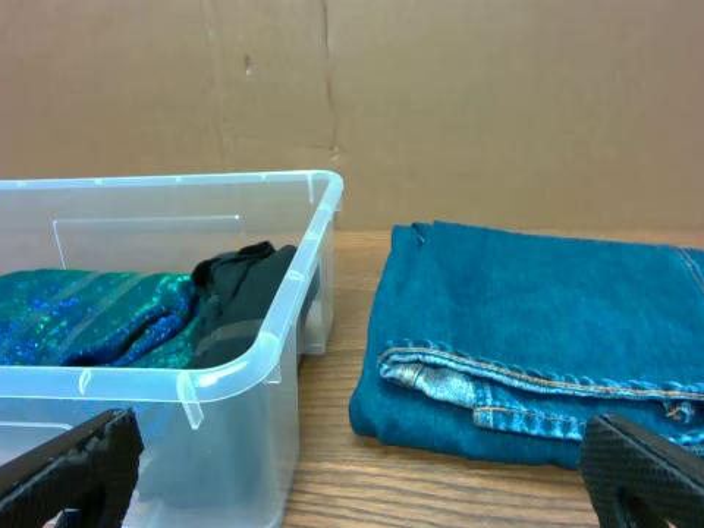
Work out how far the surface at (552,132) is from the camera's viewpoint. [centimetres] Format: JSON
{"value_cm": 56.1}
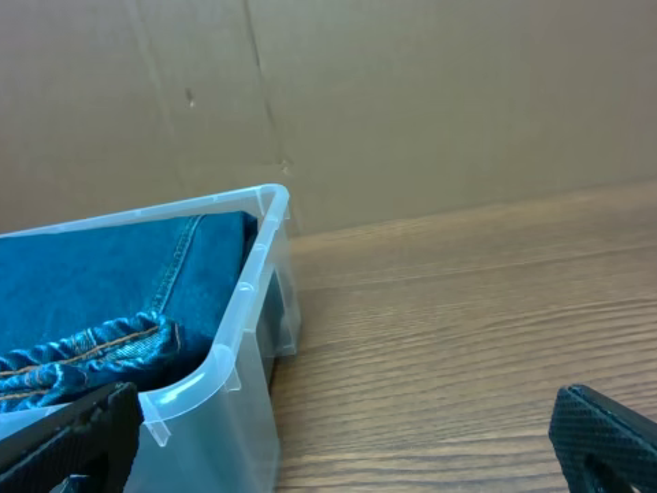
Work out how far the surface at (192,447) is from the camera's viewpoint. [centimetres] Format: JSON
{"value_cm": 21.0}
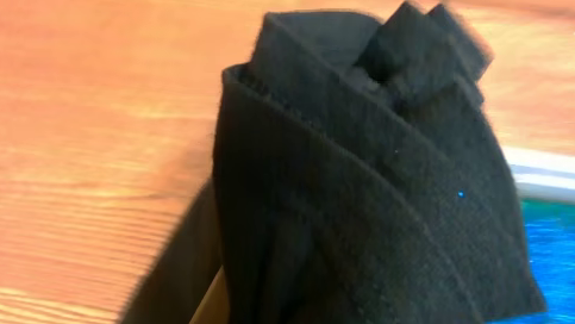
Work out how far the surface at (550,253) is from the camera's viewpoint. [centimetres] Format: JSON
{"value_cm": 33.7}
